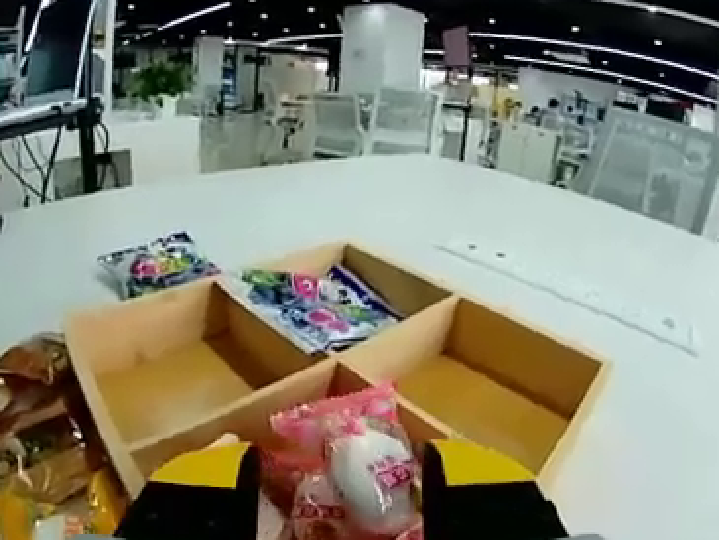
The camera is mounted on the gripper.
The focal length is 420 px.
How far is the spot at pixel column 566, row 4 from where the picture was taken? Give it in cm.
About 406.1 centimeters
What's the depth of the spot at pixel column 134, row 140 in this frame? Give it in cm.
About 164.1 centimeters
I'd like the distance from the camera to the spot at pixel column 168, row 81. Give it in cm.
About 176.5 centimeters
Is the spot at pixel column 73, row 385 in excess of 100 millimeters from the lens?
Yes
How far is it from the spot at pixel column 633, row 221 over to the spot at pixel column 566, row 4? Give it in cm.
About 522.7 centimeters
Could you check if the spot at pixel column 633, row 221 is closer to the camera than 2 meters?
Yes
